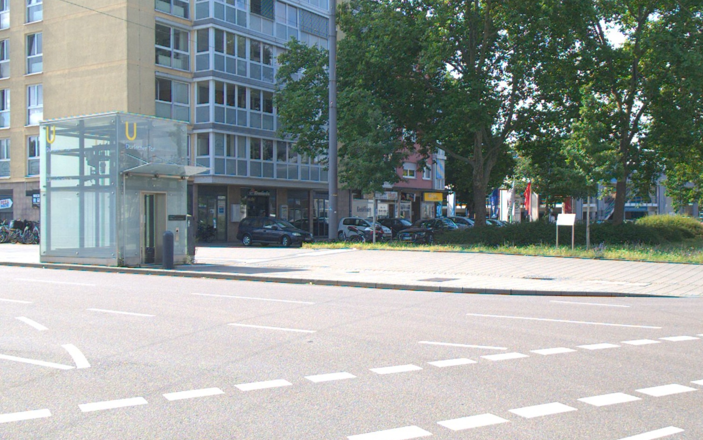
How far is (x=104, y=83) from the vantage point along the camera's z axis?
40.0 meters

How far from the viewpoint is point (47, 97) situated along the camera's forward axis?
140ft

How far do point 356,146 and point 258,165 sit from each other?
42.9 feet

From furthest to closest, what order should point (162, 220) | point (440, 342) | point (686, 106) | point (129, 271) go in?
point (686, 106), point (162, 220), point (129, 271), point (440, 342)

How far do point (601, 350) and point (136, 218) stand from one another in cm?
1740

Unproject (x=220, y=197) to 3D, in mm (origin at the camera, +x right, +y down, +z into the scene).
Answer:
(-7646, -1259, 44535)

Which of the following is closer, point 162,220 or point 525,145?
point 162,220

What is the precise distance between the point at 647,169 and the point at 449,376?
134ft

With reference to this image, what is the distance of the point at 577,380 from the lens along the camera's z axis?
6.85m

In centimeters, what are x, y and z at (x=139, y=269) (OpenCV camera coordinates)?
(-616, 136, 2218)

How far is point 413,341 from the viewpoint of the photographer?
29.3ft

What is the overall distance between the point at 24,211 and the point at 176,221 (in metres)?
23.8

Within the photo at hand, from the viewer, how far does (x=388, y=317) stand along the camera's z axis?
1115 centimetres

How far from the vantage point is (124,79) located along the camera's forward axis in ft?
128

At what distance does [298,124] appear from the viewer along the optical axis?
3741 centimetres

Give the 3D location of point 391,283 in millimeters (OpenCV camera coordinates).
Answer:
(924, 1377, 17336)

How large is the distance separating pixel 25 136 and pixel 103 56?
766 centimetres

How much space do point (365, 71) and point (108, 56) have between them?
13.5 metres

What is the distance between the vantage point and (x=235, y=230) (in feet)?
150

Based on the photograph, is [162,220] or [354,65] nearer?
[162,220]

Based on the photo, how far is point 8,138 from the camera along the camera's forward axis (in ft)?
146

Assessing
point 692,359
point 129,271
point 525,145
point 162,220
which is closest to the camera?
point 692,359

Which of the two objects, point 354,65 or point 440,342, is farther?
point 354,65
